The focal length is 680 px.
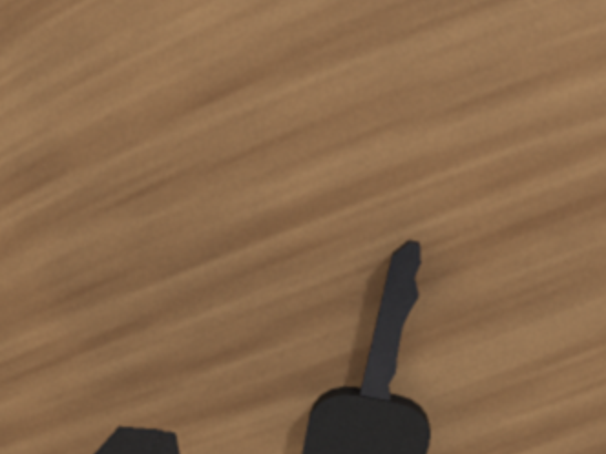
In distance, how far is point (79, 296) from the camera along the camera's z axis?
13.1 cm

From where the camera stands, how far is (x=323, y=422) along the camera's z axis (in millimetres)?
128

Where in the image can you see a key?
(371, 411)

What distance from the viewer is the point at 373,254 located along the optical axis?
12.1 cm

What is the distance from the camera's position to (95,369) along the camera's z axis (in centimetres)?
13.5

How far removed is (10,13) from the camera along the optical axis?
11.7cm

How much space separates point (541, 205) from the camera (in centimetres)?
11.4

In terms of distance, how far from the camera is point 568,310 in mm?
119
